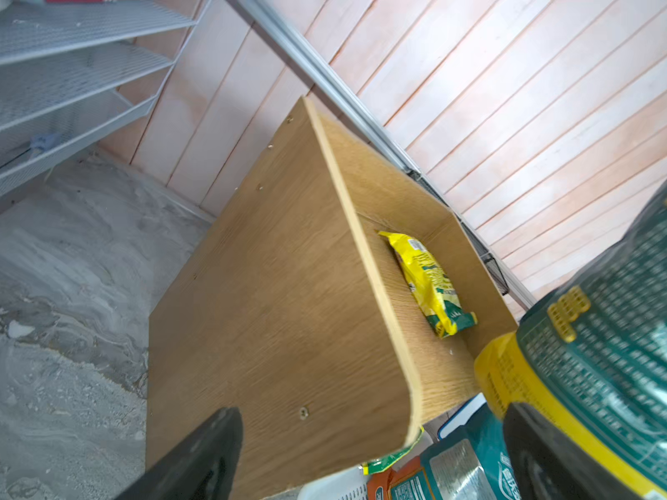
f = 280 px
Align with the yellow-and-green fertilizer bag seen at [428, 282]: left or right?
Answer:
right
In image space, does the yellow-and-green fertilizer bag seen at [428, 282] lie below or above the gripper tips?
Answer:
above
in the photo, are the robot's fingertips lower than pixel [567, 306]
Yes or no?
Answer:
yes
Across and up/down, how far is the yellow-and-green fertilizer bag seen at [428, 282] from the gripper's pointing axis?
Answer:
right 71 mm, down 102 mm
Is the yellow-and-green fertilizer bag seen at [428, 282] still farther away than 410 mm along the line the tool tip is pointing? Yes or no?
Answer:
no
